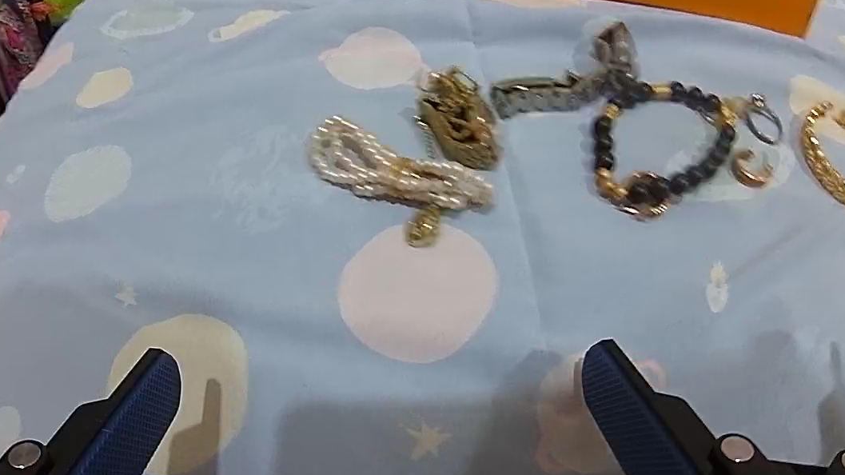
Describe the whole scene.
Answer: Several pieces of jewelry are spread out on a light blue cloth with pale round shapes and stars. They include pearl-like strands, a dark beaded bracelet and gold- and silver-toned pieces. Two dark gripper fingers reach in from the bottom of the view.
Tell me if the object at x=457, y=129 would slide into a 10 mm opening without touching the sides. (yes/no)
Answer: no
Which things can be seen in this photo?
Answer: A pearl-like beaded piece, a gold-toned bundle, a silvery band, a dark beaded bracelet, small ring-shaped pieces, a gold chain-like piece, a patterned cloth and two gripper fingers.
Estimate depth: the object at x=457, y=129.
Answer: ~170 mm
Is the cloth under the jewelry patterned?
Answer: Yes, it is patterned.
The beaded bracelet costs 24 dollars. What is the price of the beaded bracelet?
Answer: 24 dollars
